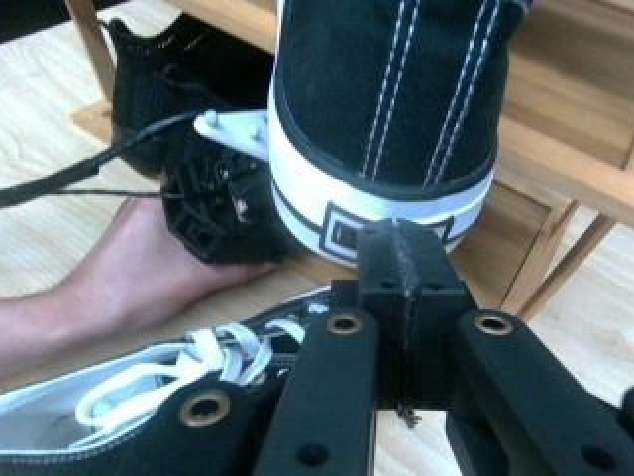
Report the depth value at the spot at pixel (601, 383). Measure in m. Roughly 0.306 m
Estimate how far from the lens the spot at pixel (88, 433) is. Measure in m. Roughly 0.231 m
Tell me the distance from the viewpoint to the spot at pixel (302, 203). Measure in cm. Roughly 16.1 cm
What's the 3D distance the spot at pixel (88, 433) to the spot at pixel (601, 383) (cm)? Roughly 34.0 cm
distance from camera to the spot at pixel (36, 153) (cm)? Roughly 42.6 cm
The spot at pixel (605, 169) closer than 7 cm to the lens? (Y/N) N
